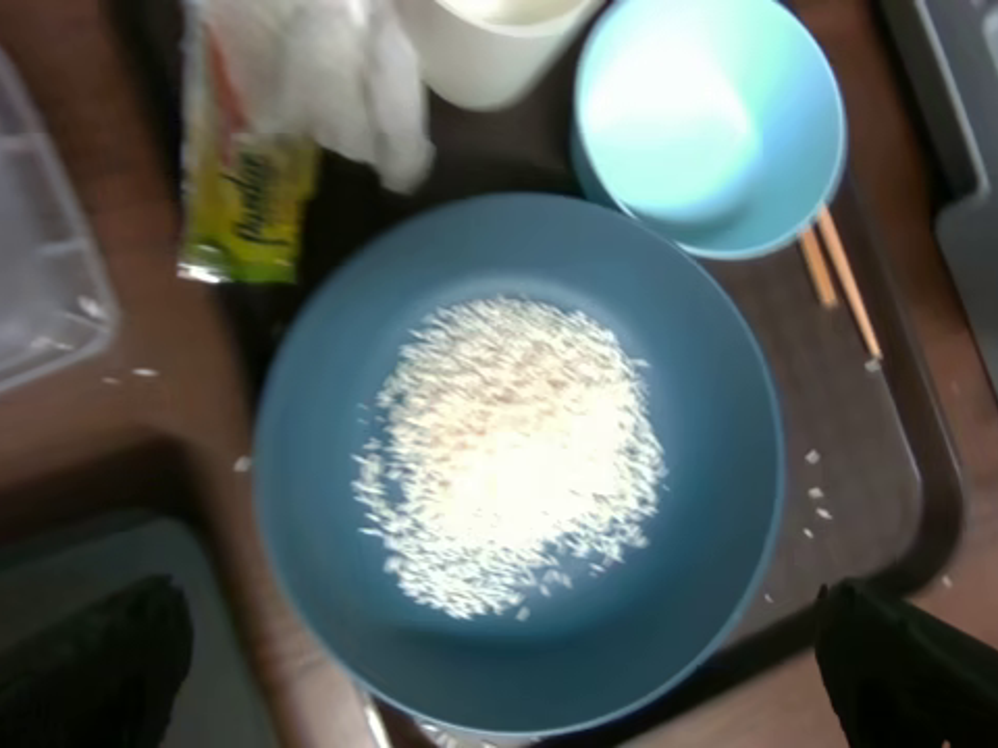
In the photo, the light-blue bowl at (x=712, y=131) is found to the right of the gripper.
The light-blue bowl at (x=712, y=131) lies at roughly 32.6 cm from the camera.
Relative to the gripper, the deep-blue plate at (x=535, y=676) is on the right.
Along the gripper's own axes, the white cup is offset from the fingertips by 0.4 cm left, 7.3 cm up and 19.1 cm forward.
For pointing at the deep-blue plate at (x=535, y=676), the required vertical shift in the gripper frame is down.
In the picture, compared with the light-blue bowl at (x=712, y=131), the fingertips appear lower.
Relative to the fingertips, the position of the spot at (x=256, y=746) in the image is lower.
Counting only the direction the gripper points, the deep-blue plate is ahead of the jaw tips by 12.3 cm.
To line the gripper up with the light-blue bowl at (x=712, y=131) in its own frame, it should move 10.2 cm right and 3.5 cm up.
